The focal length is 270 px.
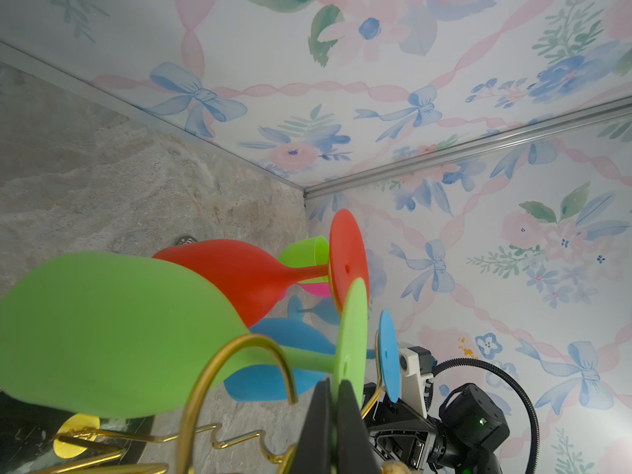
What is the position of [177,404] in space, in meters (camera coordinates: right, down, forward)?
(-0.052, 0.060, 0.104)

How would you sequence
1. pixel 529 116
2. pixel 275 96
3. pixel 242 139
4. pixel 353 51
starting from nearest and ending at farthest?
1. pixel 353 51
2. pixel 275 96
3. pixel 242 139
4. pixel 529 116

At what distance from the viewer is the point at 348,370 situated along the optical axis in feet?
0.328

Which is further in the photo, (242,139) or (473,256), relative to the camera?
(473,256)

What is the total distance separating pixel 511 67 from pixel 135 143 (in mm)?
609

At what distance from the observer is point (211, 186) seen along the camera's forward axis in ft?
1.642

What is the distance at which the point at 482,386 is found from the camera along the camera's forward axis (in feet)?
2.194

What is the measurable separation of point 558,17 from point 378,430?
0.575 m

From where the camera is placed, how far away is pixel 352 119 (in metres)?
0.539

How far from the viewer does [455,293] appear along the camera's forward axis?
0.716 meters

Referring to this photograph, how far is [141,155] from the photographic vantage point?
393 millimetres

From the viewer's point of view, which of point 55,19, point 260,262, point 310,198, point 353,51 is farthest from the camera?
point 310,198

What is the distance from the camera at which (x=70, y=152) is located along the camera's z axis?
319 millimetres

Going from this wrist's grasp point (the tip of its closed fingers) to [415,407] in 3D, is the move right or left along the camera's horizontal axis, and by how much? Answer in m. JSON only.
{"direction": "right", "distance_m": 0.143}

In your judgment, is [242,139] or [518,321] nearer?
[242,139]

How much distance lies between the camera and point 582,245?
0.602 m

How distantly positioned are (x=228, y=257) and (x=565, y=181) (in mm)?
823

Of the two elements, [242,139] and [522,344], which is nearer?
[242,139]

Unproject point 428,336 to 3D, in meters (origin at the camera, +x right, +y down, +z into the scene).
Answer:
(0.326, 0.269, 0.737)

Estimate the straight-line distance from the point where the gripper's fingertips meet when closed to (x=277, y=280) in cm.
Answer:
11.6

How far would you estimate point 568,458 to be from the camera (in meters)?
0.583

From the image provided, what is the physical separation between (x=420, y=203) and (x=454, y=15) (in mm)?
490

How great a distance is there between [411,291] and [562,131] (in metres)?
0.536

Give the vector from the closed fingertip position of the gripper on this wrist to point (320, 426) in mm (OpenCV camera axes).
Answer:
(-4, -6, -23)

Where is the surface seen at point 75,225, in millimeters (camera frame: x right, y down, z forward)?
(-263, -12, 311)

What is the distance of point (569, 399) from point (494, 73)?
2.327 ft

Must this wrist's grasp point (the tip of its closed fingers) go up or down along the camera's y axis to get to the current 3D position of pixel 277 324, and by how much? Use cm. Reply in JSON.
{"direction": "down", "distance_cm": 3.4}
